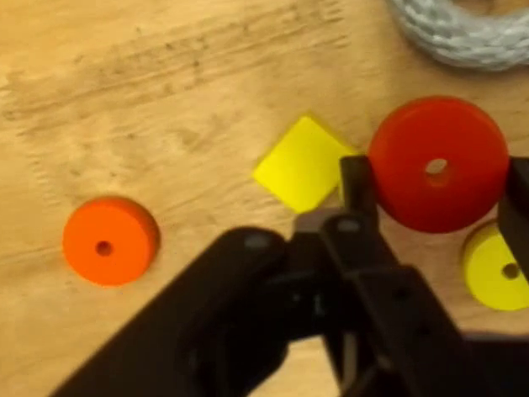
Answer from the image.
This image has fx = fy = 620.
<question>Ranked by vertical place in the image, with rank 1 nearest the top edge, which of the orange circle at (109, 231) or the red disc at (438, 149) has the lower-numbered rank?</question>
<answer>the red disc</answer>
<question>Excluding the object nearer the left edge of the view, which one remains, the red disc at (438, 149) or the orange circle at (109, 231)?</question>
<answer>the red disc</answer>
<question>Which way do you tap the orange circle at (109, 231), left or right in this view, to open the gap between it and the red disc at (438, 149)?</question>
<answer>left</answer>
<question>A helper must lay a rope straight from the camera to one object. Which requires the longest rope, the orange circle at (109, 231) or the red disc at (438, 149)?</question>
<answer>the orange circle</answer>
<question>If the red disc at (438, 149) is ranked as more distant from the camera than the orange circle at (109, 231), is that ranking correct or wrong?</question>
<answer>wrong</answer>
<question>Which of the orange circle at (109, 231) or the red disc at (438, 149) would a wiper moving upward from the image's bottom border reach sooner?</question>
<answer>the orange circle</answer>
